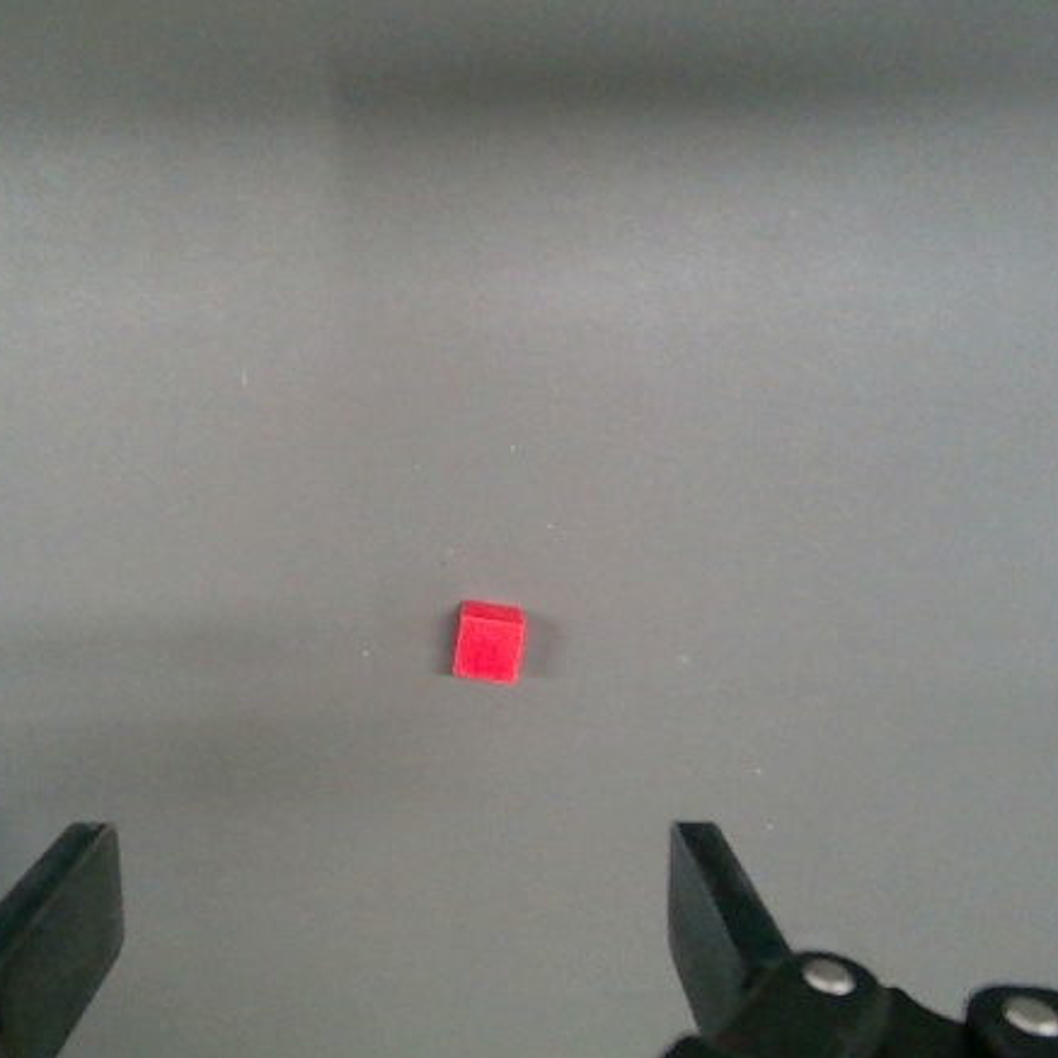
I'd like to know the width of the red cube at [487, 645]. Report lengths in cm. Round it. 4cm
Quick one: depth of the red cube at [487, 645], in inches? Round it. 21in
